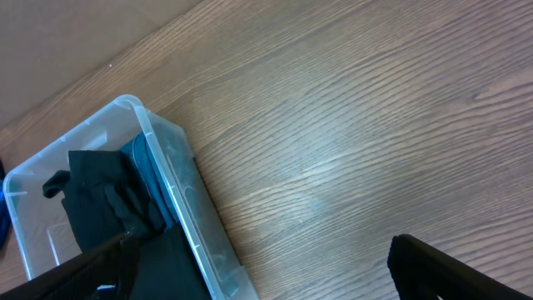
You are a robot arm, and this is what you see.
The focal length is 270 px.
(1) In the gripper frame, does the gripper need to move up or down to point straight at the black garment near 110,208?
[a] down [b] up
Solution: [a] down
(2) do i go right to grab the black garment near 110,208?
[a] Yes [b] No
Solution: [b] No
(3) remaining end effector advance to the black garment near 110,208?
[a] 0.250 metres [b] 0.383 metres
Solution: [a] 0.250 metres
